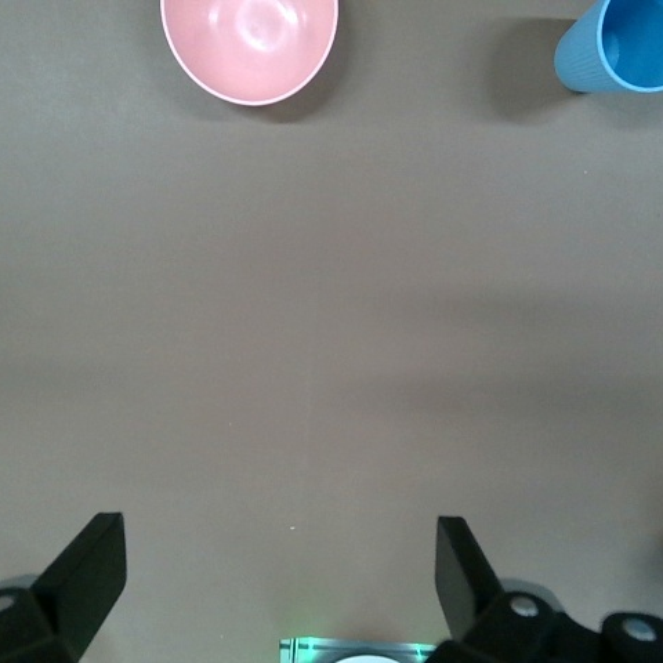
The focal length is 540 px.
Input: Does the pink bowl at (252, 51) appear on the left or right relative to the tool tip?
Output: left
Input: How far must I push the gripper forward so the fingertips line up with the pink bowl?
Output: 12.5 inches
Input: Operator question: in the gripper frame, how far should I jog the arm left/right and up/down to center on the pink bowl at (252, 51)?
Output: left 1.8 inches and up 10.3 inches
